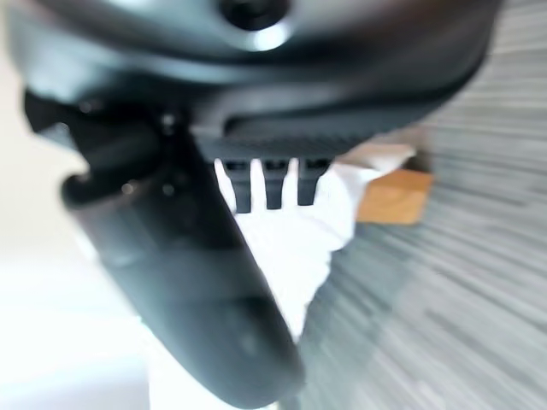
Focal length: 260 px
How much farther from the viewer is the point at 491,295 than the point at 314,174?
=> by 43.9 centimeters
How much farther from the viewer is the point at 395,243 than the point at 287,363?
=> by 72.2 centimeters
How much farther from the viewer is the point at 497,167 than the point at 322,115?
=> by 51.9 centimeters
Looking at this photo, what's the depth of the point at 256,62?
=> 4.8 centimeters from the camera.
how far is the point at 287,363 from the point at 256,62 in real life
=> Somewhere around 8.4 centimeters.
